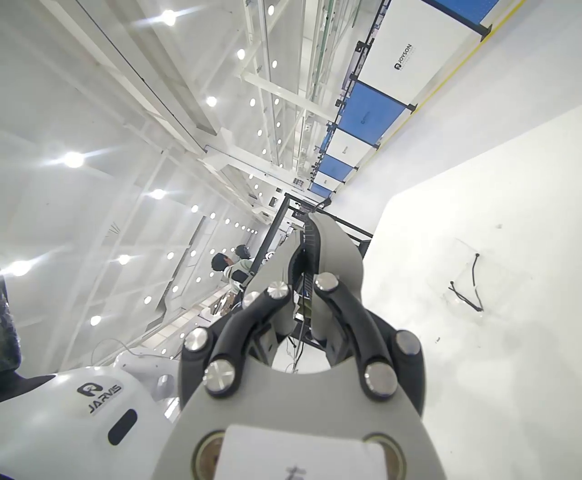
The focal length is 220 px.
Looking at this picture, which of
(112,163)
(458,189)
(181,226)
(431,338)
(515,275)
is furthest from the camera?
(181,226)

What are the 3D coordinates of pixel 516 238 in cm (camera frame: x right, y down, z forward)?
(32.0, 1.2, 30.0)

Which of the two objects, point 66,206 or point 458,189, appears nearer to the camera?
point 458,189

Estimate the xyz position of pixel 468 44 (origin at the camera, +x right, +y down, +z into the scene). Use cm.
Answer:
(199.5, -212.6, 231.6)

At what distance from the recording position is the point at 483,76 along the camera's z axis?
6.399 ft

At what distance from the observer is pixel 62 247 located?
270.3cm

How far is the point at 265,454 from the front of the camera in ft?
0.15

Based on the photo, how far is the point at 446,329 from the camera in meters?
0.35

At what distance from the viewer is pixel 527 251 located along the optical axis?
10.90 inches

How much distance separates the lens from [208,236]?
5927 millimetres

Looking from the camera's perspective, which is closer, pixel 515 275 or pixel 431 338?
pixel 515 275

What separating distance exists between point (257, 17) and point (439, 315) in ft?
16.65

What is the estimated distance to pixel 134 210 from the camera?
11.501 ft

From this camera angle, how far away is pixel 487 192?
391 millimetres

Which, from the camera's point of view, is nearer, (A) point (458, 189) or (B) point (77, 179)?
(A) point (458, 189)

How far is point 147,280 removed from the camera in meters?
4.61

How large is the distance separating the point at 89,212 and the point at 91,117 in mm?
1258

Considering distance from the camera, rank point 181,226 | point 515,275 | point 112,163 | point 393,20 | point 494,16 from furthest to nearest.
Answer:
1. point 181,226
2. point 112,163
3. point 393,20
4. point 494,16
5. point 515,275

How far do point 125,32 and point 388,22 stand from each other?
2.97 meters

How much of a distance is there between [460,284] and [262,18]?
4879 mm

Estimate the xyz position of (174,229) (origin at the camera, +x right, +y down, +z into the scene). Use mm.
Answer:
(-2614, -21, 4733)

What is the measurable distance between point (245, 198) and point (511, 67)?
5.23 metres

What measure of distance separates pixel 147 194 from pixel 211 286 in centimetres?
363.6
